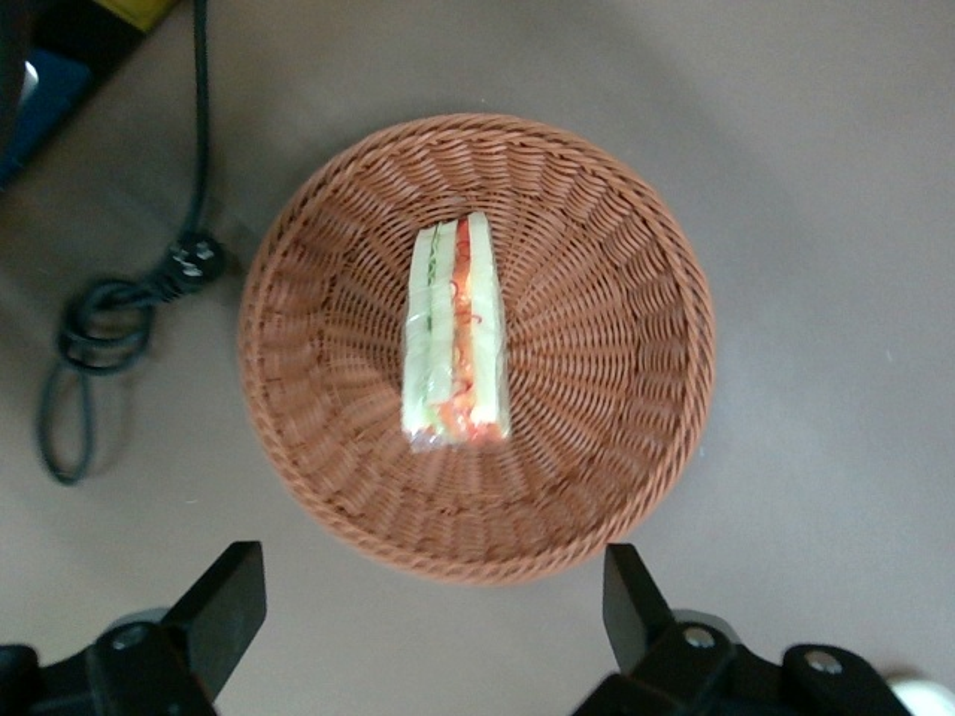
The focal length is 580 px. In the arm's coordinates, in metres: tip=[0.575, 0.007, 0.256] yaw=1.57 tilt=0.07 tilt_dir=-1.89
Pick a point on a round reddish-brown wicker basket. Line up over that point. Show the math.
Round reddish-brown wicker basket: at (608, 316)
Spot straight below the gripper: (472, 436)
Offset right in the image ≈ 0.082 m
Offset up in the image ≈ 0.051 m
Image right, in the arm's axes = (cos(yaw), sin(yaw)) = (cos(1.57), sin(1.57)) = (0.001, 1.000)
Image up, in the arm's axes = (-sin(yaw), cos(yaw)) = (-1.000, 0.001)
Move = offset right × image right + offset up × image up = 0.082 × (0.001, 1.000) + 0.051 × (-1.000, 0.001) = (-0.051, 0.082) m
Goal = tip + move = (0.575, 0.007) + (-0.051, 0.082) = (0.524, 0.089) m
Distance to move = √((-0.051)² + 0.082²) = 0.097 m
Lined up to begin with (within 0.02 m)? 0.097 ≥ 0.02, so no
